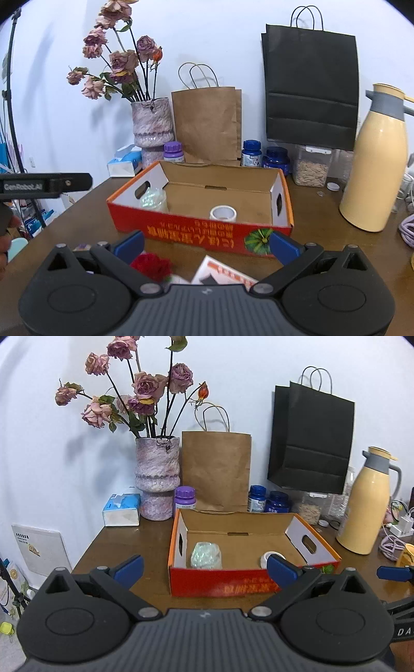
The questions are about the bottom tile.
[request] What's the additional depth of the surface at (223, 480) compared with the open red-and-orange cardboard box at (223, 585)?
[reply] 25.7 centimetres.
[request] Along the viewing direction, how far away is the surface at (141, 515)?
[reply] 56.3 centimetres.
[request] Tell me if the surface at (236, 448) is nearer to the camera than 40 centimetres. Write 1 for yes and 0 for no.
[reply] 0
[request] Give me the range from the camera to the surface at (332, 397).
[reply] 42.4 centimetres.
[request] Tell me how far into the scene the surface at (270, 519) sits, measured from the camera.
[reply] 49.7 centimetres.
